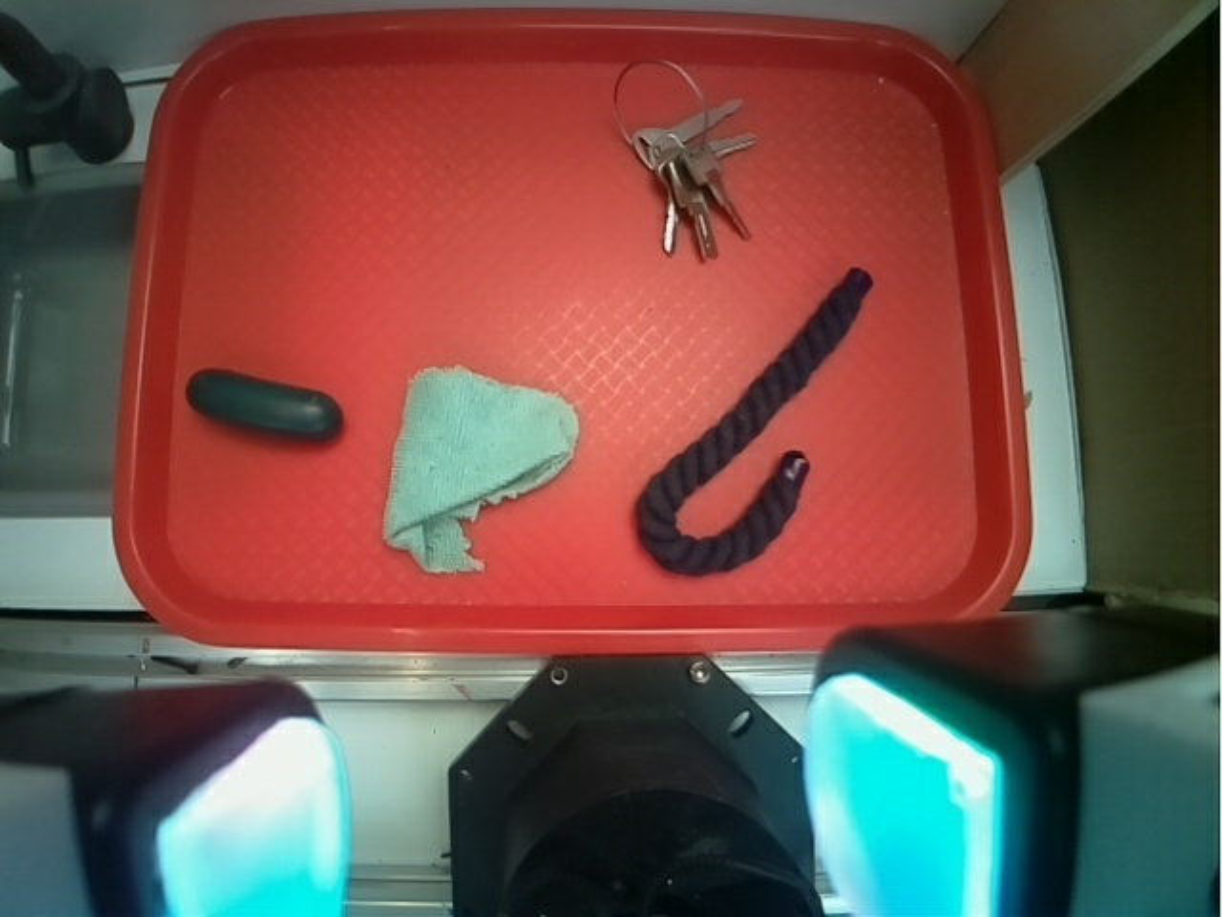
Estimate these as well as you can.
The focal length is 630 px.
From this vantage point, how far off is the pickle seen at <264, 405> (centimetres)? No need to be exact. about 27 cm
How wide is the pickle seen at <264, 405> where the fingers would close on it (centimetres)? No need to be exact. about 2 cm
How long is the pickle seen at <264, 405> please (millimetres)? about 73 mm
